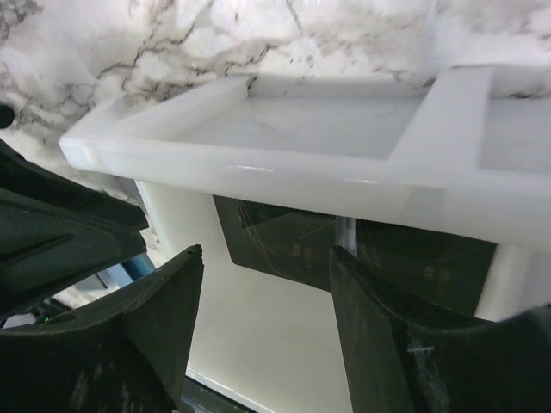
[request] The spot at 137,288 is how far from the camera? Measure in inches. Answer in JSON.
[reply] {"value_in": 3.8}
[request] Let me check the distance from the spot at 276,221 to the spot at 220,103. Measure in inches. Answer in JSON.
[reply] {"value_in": 2.3}
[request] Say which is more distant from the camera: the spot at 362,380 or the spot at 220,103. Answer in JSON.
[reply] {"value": "spot at 220,103"}
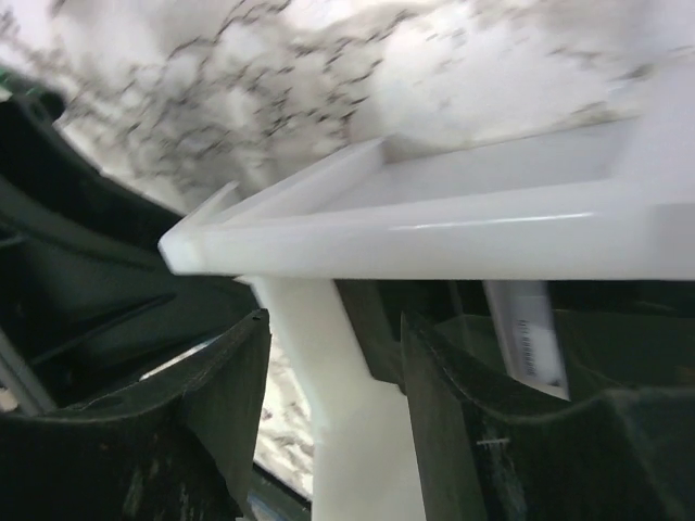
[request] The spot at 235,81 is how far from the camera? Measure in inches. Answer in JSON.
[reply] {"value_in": 6.9}
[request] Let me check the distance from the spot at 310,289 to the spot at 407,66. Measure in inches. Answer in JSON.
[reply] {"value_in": 3.6}
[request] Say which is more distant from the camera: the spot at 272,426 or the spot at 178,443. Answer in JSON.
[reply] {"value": "spot at 272,426"}
